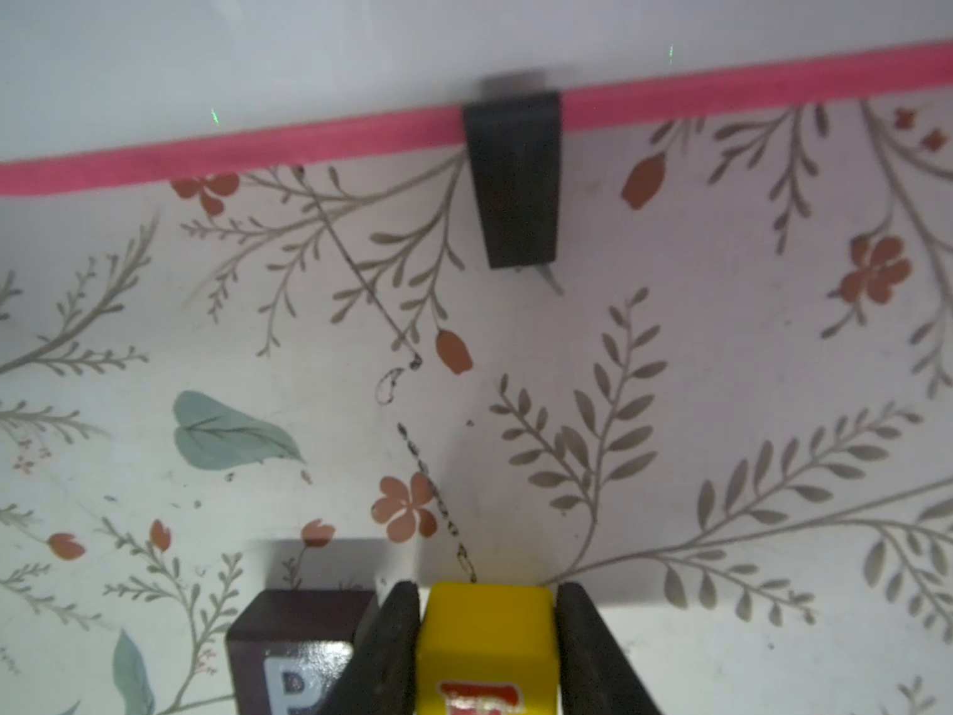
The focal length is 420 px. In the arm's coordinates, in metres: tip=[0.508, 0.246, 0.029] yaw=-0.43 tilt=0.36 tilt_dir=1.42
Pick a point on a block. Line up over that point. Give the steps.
Block: pixel (486, 639)
Where the gripper would land: (489, 612)
Error right in the image: about 0.000 m
Error up in the image: about 0.002 m
Image right, in the arm's axes = (cos(yaw), sin(yaw)) = (cos(-0.43), sin(-0.43)) = (0.909, -0.417)
Image up, in the arm's axes = (-sin(yaw), cos(yaw)) = (0.417, 0.909)
Move = error right * image right + error up * image up = 0.000 * (0.909, -0.417) + 0.002 * (0.417, 0.909) = (0.001, 0.002) m
New position = tip + move = (0.508, 0.246) + (0.001, 0.002) = (0.509, 0.248) m
Distance to move = sqrt(0.001^2 + 0.002^2) = 0.002 m
Lined up before moving (within 0.02 m)? 0.002 < 0.02, so yes
